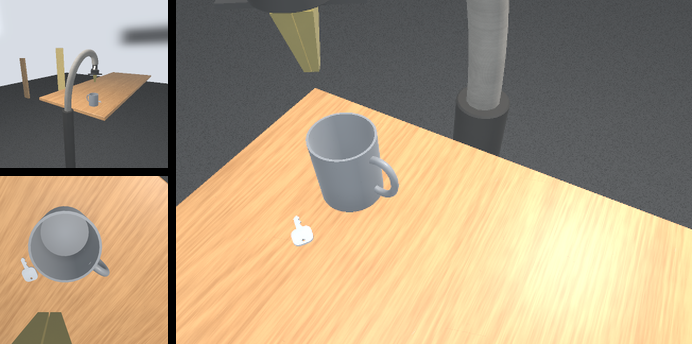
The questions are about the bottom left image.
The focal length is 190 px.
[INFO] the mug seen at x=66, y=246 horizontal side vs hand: right
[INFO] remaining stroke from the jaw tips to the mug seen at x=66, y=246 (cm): 20.5
